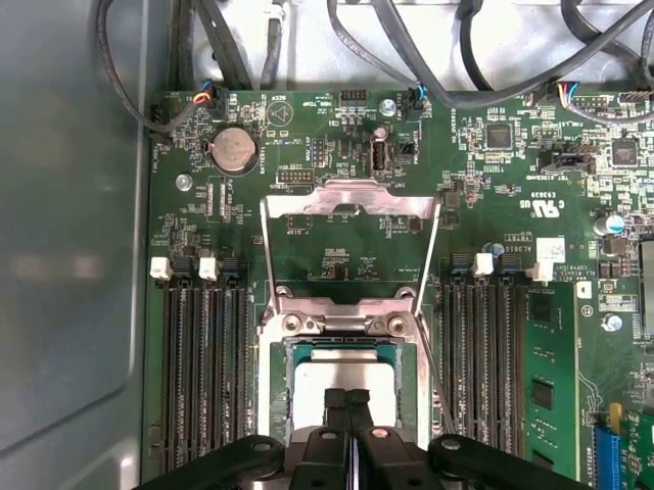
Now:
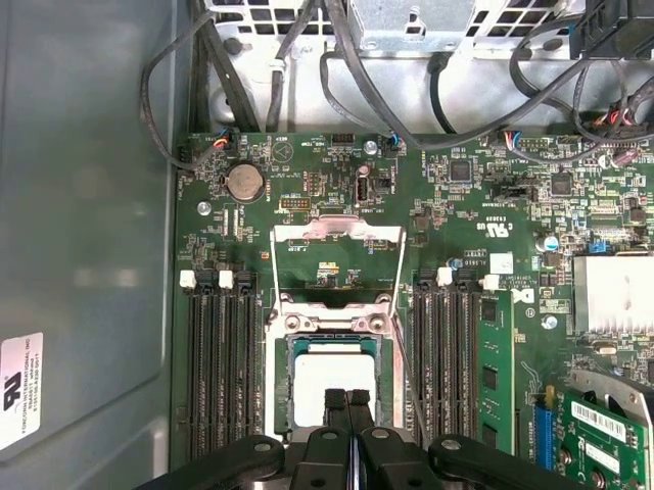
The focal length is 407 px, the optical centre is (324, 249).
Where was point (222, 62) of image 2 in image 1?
[207, 8]
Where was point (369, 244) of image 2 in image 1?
[386, 226]
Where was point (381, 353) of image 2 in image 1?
[402, 361]
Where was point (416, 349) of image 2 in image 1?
[446, 356]
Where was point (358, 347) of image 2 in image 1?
[373, 354]
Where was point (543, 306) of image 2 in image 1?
[603, 303]
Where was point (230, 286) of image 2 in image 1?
[213, 277]
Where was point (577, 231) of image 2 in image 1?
[645, 209]
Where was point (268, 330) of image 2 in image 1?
[261, 332]
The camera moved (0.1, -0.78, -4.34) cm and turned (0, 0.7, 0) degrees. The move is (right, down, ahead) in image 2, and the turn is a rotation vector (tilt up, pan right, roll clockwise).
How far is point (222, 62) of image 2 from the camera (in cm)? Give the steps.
Match in image 1: (207, 8)
Lens distortion: small
With the camera's turn undone = (207, 8) rotated by (0, -0.7, 0) degrees = (202, 7)
Shift in y = 7 − 62 = -55 px
Pixels from centre = 7 − 249 = -242 px
Depth = (focal length × move down − pixels from centre × move ahead) / shift = (407 × (-0.78) − (-242) × (-4.34)) / (-55) = (-317.46 − 1050.28) / (-55) = -1367.74 / (-55) = 24.9 cm
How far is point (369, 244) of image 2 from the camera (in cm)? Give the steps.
Match in image 1: (386, 226)
Lens distortion: small
With the camera's turn undone = (386, 226) rotated by (0, -0.7, 0) degrees = (381, 226)
Shift in y = 226 − 244 = -18 px
Pixels from centre = 226 − 249 = -23 px
Depth = (focal length × move down − pixels from centre × move ahead) / shift = (407 × (-0.78) − (-23) × (-4.34)) / (-18) = (-317.46 − 99.82) / (-18) = -417.28 / (-18) = 23.2 cm
